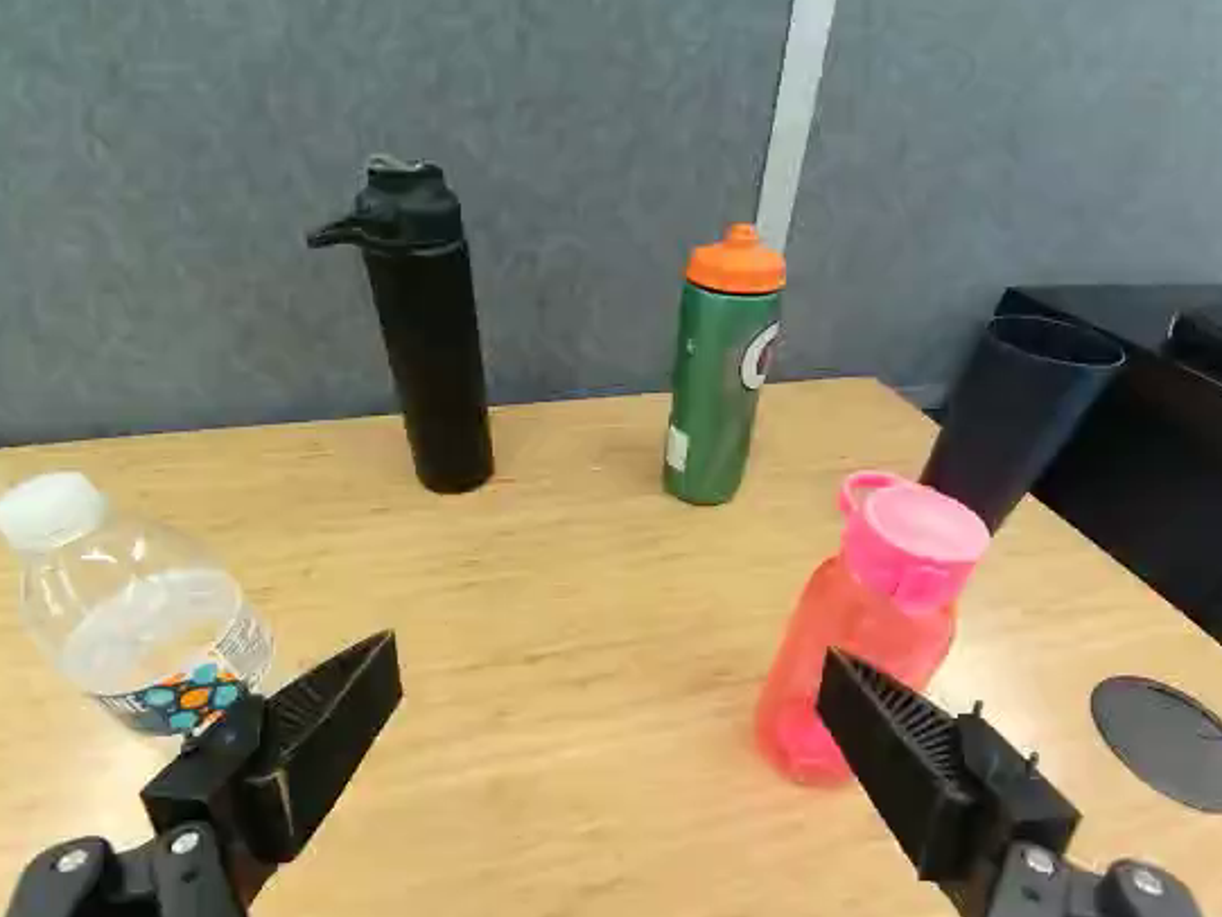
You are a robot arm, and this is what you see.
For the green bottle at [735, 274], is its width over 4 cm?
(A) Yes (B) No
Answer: (A)
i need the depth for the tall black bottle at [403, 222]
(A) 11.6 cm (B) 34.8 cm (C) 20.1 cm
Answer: (B)
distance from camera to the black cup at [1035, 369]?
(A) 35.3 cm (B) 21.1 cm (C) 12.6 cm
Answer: (A)
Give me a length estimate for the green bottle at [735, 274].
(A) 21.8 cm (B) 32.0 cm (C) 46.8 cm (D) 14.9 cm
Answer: (A)
